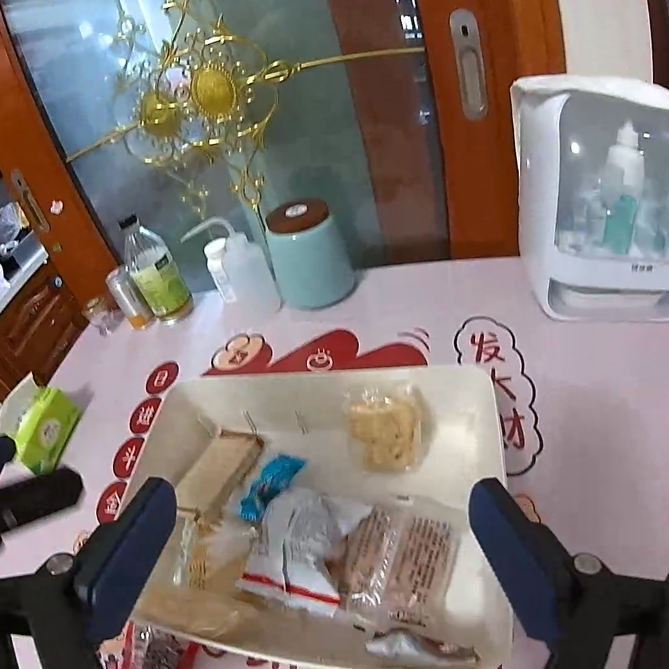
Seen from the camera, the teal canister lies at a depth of 0.518 m.
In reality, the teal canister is 0.100 m wide.
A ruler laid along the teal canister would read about 0.153 m.
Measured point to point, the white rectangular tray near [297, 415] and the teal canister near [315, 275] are 0.211 m apart.
